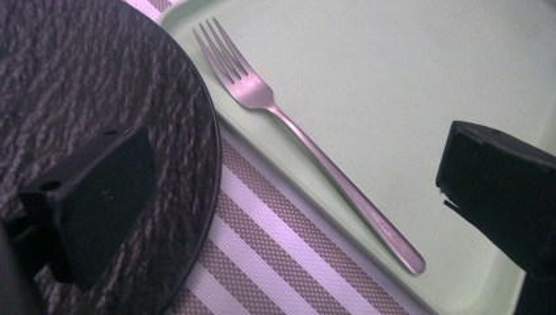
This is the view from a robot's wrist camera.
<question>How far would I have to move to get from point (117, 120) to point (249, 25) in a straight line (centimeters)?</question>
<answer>~11.2 cm.</answer>
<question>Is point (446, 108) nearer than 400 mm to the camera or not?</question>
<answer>Yes.</answer>
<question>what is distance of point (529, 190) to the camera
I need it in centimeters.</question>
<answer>~6.4 cm.</answer>
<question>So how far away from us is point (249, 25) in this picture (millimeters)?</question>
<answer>~200 mm.</answer>
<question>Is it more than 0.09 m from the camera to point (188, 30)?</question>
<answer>Yes.</answer>
